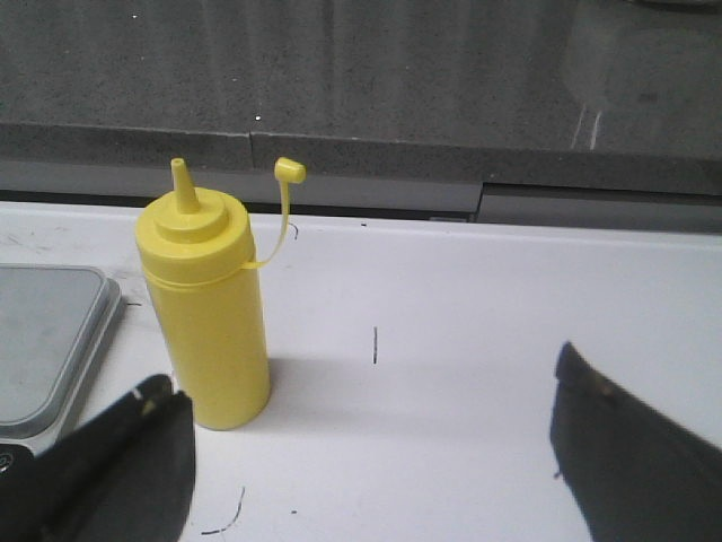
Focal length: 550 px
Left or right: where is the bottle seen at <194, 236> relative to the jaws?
left

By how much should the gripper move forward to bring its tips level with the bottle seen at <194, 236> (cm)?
17.4 cm

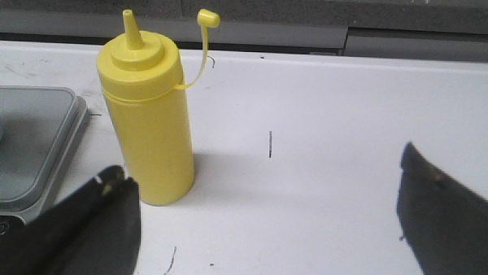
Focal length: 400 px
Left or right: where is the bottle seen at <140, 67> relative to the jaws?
left

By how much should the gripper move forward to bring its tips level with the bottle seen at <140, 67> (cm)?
17.3 cm

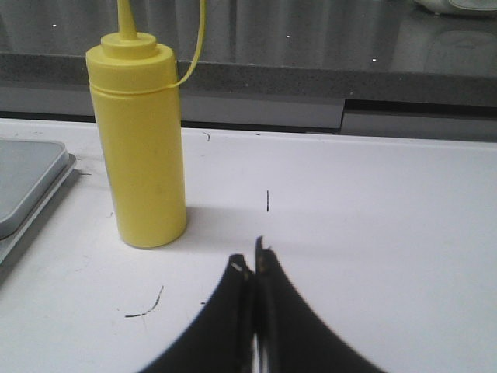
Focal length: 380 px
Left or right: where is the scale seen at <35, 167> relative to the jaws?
left

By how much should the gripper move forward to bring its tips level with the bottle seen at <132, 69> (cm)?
16.4 cm

